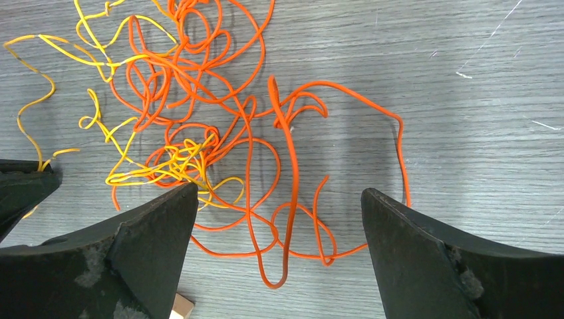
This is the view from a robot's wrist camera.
[request] What's farther from the viewpoint: the spot at pixel <433, 266> or the spot at pixel <267, 266>?
[reply] I'd go with the spot at pixel <267, 266>.
[request] Camera-to-spot at pixel <507, 154> range? A rough figure will do.
[reply] The spot at pixel <507, 154> sits about 6 inches away.
[request] Is distance camera to the spot at pixel <466, 46> smaller than 10 inches?
[reply] yes
[request] Report the point-to-point distance between the spot at pixel <457, 27> and the spot at pixel <433, 266>. A rough figure will do.
[reply] I'd say 5 inches.
[request] Are the camera and the spot at pixel <418, 149> more than 7.9 inches apart?
[reply] no
[request] distance camera the spot at pixel <457, 27>
A rough figure will do.
[reply] 6 inches.
[request] Say the depth of the spot at pixel <231, 109>. A rough figure will do.
[reply] It's 7 inches away.
[request] Measure the straight-line distance from the spot at pixel <507, 154> to the spot at pixel <231, 109>. A rough figure will do.
[reply] I get 6 inches.
